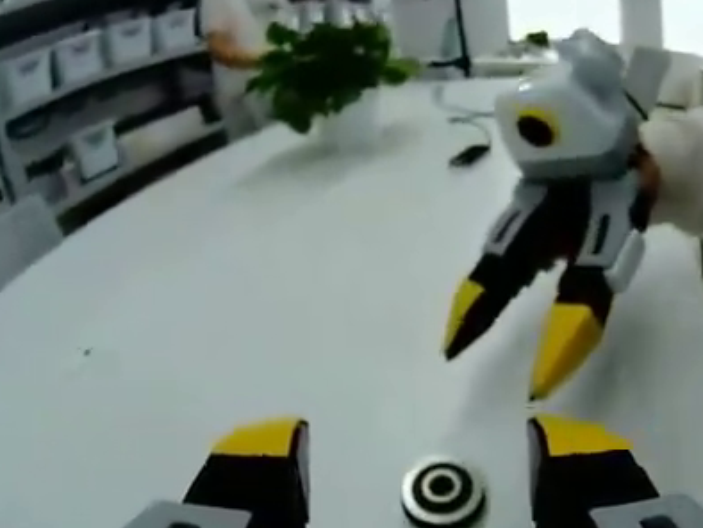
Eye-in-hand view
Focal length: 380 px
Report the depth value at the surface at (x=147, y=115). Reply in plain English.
About 233.4 cm.

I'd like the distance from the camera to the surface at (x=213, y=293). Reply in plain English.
That's 40.7 cm.

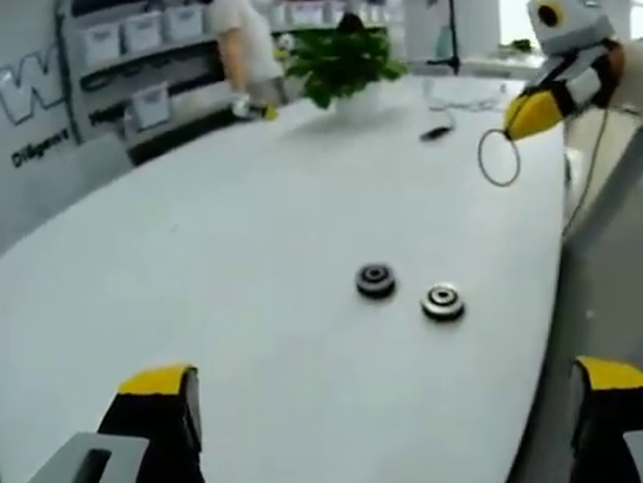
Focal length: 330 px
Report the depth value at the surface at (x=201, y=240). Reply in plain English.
About 51.4 cm.

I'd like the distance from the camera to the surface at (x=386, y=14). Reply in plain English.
That's 361.0 cm.

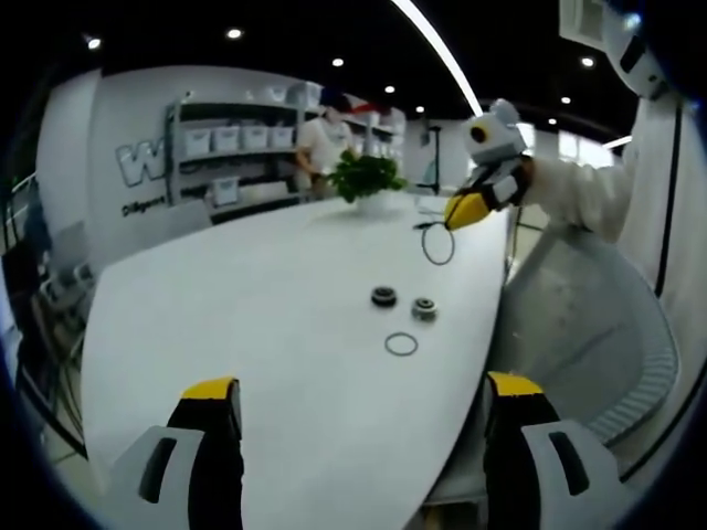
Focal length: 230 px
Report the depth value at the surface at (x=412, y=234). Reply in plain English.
About 79.1 cm.

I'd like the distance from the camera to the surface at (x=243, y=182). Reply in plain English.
That's 254.7 cm.

